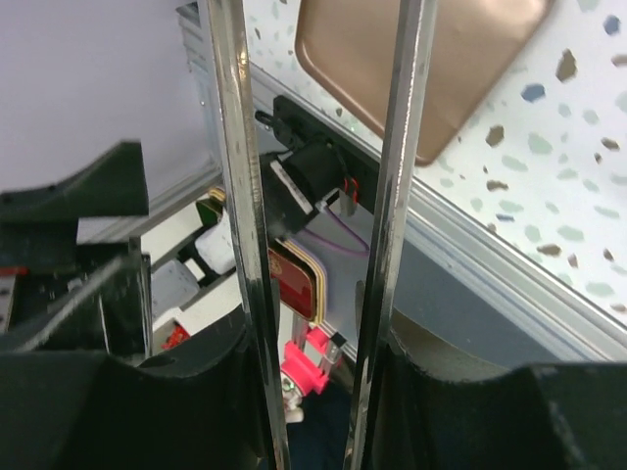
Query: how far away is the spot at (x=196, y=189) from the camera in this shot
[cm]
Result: About 72.7 centimeters
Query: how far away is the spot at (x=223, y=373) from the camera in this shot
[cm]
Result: About 6.5 centimeters
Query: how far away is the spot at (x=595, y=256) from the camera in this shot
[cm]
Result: About 30.7 centimeters
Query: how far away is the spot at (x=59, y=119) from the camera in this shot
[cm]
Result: About 48.3 centimeters
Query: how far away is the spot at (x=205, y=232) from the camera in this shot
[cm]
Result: About 56.5 centimeters
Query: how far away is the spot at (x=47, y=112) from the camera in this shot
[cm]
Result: About 46.6 centimeters
